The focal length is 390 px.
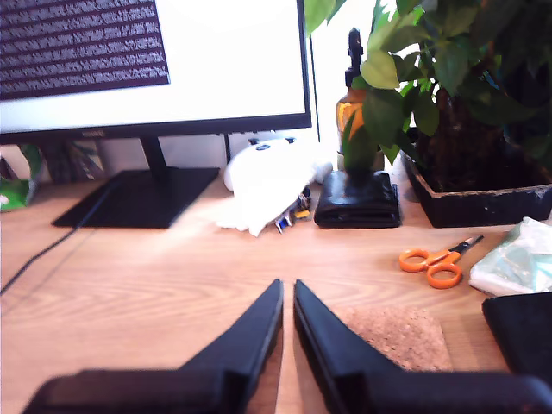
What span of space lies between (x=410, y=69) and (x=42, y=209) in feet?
1.82

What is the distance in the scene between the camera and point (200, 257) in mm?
430

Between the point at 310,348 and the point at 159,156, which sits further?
the point at 159,156

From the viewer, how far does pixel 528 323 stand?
0.852 feet

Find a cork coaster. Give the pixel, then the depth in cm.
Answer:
[398, 337], 28.9 cm

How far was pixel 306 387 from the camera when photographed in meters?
0.10

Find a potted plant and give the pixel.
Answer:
[466,112]

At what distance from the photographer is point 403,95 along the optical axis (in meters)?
0.40

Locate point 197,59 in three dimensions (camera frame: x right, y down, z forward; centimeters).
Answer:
(-9.0, -16.1, 42.6)

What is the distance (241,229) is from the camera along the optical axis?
46.4cm

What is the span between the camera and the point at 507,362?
253 millimetres

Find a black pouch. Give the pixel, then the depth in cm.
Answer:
(357,201), 44.2 cm

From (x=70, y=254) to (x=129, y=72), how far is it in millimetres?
226

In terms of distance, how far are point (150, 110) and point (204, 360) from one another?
43.3 cm

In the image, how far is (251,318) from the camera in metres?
0.10

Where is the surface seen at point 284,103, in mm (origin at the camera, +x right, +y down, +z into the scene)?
(3, -112, 422)

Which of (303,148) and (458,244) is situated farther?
(303,148)

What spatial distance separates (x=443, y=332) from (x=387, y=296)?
5.5cm

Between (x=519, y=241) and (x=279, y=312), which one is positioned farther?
(x=519, y=241)

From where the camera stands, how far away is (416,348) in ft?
0.92
